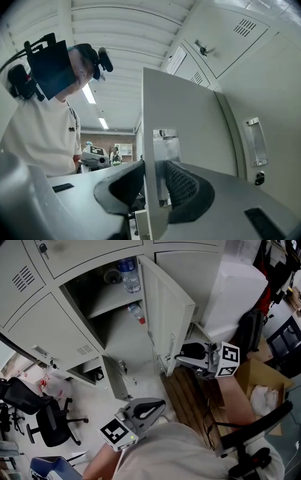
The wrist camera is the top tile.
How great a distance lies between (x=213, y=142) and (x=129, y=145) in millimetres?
5060

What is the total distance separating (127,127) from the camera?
16.085 ft

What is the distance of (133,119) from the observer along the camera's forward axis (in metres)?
3.967

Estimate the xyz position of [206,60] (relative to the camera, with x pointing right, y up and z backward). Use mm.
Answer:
(224, 247, -257)

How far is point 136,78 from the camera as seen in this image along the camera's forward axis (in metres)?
1.893

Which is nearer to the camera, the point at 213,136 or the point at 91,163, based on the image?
the point at 213,136

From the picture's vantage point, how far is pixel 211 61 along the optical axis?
0.764 ft

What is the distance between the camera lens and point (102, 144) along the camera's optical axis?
4.320m

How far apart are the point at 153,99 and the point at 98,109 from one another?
347.9 cm

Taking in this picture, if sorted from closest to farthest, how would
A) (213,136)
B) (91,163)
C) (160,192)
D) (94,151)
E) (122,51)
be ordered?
(160,192) < (213,136) < (91,163) < (94,151) < (122,51)

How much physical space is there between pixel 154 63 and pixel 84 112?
3.170 metres

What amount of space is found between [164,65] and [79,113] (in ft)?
12.045

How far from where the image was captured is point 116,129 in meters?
4.860

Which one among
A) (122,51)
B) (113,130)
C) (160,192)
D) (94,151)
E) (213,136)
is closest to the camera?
(160,192)

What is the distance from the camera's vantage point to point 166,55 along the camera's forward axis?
4.509 ft

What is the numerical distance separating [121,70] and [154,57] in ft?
2.484

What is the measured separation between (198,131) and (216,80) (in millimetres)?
234

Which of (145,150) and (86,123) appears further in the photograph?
(86,123)

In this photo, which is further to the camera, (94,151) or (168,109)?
(94,151)

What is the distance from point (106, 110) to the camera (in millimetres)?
3047

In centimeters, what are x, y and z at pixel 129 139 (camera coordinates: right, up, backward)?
(-129.2, -121.2, -489.8)

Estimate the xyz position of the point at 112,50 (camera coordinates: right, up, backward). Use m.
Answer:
(-0.706, 1.282, -1.216)

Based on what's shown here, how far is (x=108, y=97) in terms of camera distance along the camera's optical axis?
2408 millimetres
